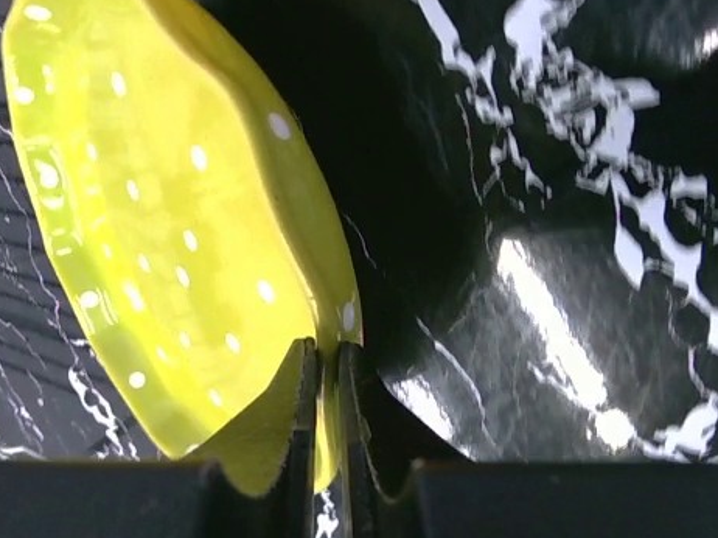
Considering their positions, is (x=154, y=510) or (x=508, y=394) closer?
(x=154, y=510)

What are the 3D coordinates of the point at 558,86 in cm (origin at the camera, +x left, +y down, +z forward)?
(-5.1, -4.7, 15.9)

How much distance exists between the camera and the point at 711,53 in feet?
0.460

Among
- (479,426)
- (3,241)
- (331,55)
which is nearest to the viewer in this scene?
(331,55)

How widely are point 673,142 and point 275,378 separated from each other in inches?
4.38

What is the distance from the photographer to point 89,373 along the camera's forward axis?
33.6 centimetres

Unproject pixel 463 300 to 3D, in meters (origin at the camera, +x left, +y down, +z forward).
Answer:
(-0.033, 0.010, 0.196)

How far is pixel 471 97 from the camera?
171 mm

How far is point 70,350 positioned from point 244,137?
0.256 metres

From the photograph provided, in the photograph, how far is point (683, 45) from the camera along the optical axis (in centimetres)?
14.2

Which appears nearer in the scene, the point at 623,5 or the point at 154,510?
the point at 154,510

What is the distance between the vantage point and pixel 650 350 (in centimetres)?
17.1

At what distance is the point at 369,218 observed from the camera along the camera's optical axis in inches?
8.00

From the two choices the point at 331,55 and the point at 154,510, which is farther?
the point at 331,55

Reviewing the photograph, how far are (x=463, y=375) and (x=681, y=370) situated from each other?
0.214 ft

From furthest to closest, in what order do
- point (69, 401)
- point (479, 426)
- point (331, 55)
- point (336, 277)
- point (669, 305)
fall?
point (69, 401) > point (479, 426) > point (331, 55) > point (669, 305) > point (336, 277)

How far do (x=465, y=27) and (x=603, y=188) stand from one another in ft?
0.187

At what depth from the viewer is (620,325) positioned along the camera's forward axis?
0.173m

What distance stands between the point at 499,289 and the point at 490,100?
5.6cm

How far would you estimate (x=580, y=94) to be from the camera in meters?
0.157

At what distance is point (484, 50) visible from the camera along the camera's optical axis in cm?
16.5

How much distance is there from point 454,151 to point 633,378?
8.3 cm

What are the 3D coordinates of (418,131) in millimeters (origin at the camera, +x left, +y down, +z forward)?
(-18, -41, 183)
